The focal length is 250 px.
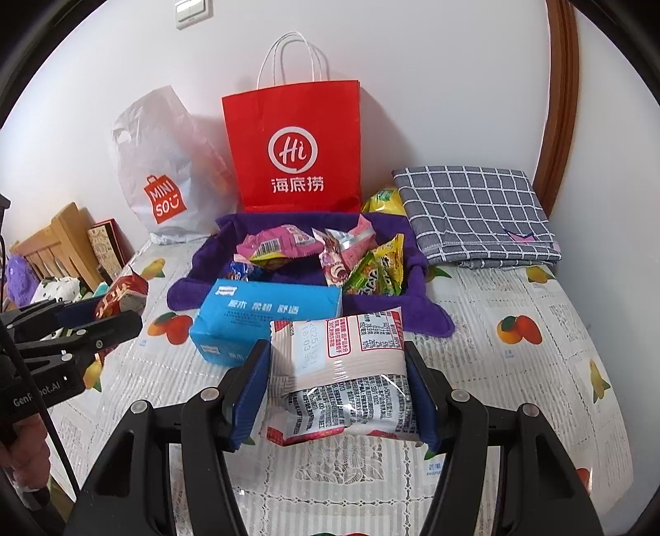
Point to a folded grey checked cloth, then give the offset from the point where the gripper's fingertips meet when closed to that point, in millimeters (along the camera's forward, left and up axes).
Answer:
(474, 215), offset (291, -263, 161)

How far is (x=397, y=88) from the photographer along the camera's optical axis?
375 millimetres

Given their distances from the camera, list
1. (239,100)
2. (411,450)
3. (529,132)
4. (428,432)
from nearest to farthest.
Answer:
(428,432)
(411,450)
(239,100)
(529,132)

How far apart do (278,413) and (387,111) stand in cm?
51.7

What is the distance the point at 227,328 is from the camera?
233 millimetres

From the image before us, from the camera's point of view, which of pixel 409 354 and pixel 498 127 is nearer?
pixel 409 354

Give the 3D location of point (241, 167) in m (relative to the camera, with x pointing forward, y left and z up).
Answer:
(0.400, 0.167, 0.202)

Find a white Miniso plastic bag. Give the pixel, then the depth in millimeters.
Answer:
(165, 173), 354 millimeters

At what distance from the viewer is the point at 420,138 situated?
444 mm

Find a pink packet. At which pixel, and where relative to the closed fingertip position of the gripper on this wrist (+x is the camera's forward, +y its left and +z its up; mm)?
(276, 245), offset (197, 78, 82)

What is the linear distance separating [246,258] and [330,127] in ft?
0.800

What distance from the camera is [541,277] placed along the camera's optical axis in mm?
354

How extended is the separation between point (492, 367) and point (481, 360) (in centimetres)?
1.7

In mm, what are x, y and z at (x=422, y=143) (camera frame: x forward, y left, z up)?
(450, -179, 284)

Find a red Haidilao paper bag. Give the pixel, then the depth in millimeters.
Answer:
(295, 149), 374 millimeters

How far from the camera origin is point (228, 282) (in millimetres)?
284

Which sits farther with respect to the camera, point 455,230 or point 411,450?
point 455,230

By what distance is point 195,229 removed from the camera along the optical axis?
454 millimetres

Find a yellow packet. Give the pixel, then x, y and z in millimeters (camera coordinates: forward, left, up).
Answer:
(384,202), at (453, -90, 145)

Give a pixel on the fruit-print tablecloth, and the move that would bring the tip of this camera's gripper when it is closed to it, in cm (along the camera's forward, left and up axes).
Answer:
(516,371), offset (10.4, -21.5, -7.2)

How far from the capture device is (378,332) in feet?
0.338

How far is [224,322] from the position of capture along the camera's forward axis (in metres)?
0.238

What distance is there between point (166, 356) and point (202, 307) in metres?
0.099
